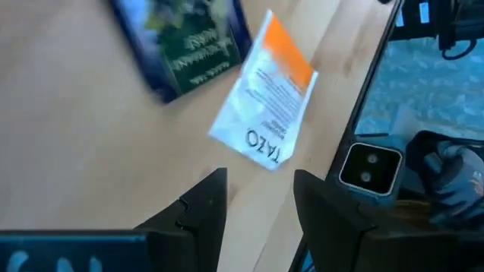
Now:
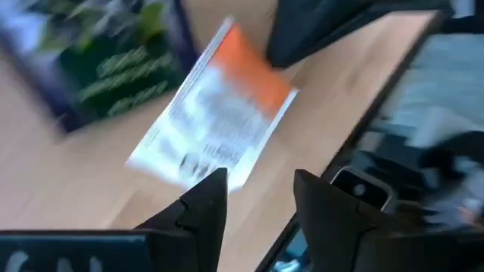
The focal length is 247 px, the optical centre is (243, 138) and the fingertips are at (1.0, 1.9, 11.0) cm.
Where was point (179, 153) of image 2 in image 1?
[245, 126]
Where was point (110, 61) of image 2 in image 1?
[193, 38]
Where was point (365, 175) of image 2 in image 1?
[375, 146]
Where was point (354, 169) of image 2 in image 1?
[364, 143]
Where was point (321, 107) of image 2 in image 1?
[331, 89]
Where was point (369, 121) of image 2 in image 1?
[360, 107]
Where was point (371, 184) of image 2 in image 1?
[384, 149]
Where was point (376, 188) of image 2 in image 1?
[388, 153]
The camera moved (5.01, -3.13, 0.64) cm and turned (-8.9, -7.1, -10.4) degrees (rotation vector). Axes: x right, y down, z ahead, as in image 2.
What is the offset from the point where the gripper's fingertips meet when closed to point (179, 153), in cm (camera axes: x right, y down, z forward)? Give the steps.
Match in image 1: (245, 126)
Lens distortion: small
Corrected for the turn = (245, 126) rotated by (8.9, 7.1, 10.4) degrees = (282, 90)
Disparity in x = 282 - 179 = 103 px
Pixels from centre = 282 - 243 = 39 px
Depth = (focal length × move right - pixels from centre × move ahead) / disparity = (247 × 5.01 - 39 × 0.64) / 103 = (1237.47 - 24.96) / 103 = 1212.51 / 103 = 11.8 cm
Right of the camera = (x - centre x) × depth / focal length = (179 - 243) × 11.8 / 247 = -3.1 cm
Down from the camera = (y - centre y) × depth / focal length = (153 - 138) × 11.8 / 247 = 0.7 cm
From the fingertips = (right, down, depth) - fingertips = (-3.1, 0.7, 11.8) - (1.0, 1.9, 11.0) = (-4.1, -1.2, 0.8) cm
Between the fingers? maybe
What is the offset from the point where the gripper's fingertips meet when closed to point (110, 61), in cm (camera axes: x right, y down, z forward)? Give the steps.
Match in image 1: (193, 38)
Lens distortion: small
Corrected for the turn = (193, 38) rotated by (8.9, 7.1, 10.4) degrees = (245, -13)
Disparity in x = 245 - 110 = 135 px
Pixels from centre = 245 - 243 = 2 px
Depth = (focal length × move right - pixels from centre × move ahead) / disparity = (247 × 5.01 - 2 × 0.64) / 135 = (1237.47 - 1.28) / 135 = 1236.19 / 135 = 9.2 cm
Right of the camera = (x - centre x) × depth / focal length = (110 - 243) × 9.2 / 247 = -5.0 cm
Down from the camera = (y - centre y) × depth / focal length = (61 - 138) × 9.2 / 247 = -2.9 cm
From the fingertips = (right, down, depth) - fingertips = (-5.0, -2.9, 9.2) - (1.0, 1.9, 11.0) = (-6.0, -4.8, -1.8) cm
Between the fingers? no
